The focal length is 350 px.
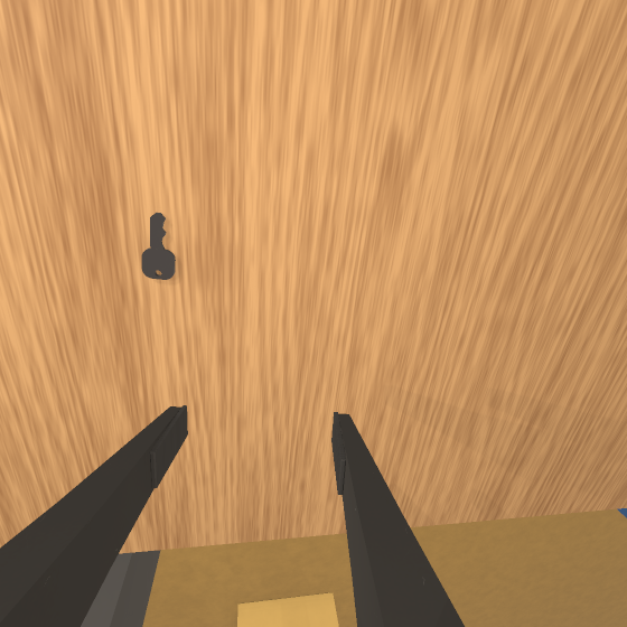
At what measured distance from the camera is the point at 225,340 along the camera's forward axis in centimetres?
24.5

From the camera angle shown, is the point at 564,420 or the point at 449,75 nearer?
the point at 449,75

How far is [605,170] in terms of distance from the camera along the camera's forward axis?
0.236m

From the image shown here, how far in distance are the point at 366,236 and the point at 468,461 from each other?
0.253 m

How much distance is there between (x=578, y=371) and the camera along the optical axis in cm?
31.1

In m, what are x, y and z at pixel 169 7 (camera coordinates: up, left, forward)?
(0.148, 0.070, 0.167)

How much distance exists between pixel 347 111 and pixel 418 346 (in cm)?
17.2

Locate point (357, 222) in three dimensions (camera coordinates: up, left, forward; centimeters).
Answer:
(5.9, -2.9, 22.5)

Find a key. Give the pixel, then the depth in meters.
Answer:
(157, 252), 0.210 meters

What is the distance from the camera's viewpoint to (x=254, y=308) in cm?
23.8

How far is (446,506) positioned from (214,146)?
0.392 metres

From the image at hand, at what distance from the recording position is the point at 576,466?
0.369 m

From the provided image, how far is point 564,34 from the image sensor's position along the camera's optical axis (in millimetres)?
198

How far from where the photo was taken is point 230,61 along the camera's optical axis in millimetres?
180

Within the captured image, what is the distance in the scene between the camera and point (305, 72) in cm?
18.7

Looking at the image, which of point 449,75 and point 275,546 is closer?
point 449,75

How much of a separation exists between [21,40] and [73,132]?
40 mm
